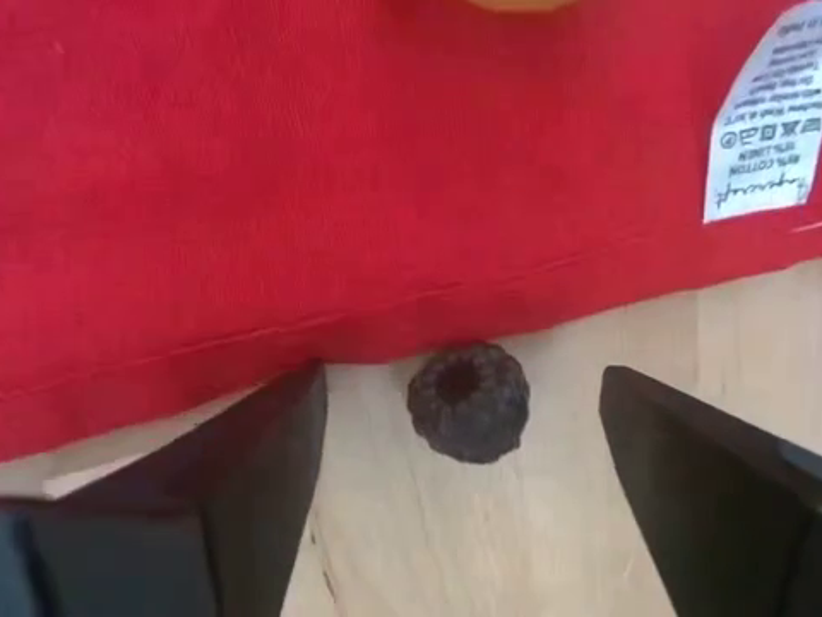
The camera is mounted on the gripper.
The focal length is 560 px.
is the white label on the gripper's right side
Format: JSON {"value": true}
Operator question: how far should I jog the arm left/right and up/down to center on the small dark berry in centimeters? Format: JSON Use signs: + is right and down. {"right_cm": -0.1, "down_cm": -0.4}
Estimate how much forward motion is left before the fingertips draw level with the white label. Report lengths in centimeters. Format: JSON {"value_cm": 1.9}
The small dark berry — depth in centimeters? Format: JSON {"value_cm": 10.1}
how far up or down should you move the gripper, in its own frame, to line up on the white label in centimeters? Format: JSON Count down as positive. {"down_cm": -5.5}
